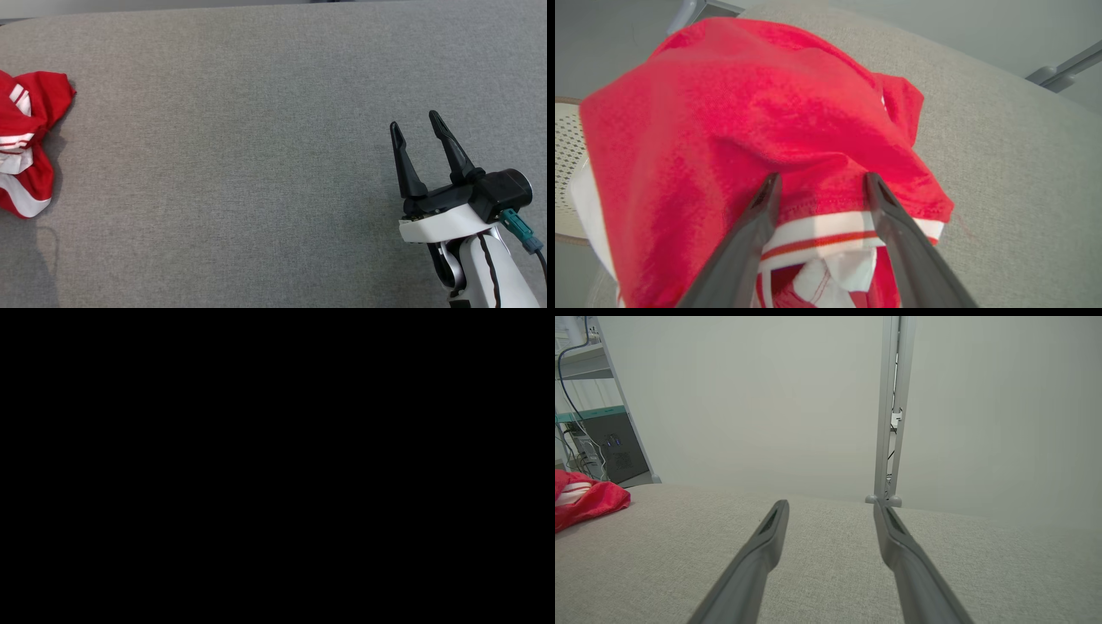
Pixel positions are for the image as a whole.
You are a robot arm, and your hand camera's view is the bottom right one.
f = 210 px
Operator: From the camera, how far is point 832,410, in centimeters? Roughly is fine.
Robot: 59 cm.
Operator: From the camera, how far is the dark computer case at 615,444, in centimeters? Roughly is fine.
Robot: 127 cm.
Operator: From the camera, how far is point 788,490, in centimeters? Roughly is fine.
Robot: 74 cm.
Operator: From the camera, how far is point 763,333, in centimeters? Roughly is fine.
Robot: 56 cm.
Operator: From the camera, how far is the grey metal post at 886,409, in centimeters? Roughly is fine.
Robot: 55 cm.
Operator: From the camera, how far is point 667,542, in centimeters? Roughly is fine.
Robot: 28 cm.
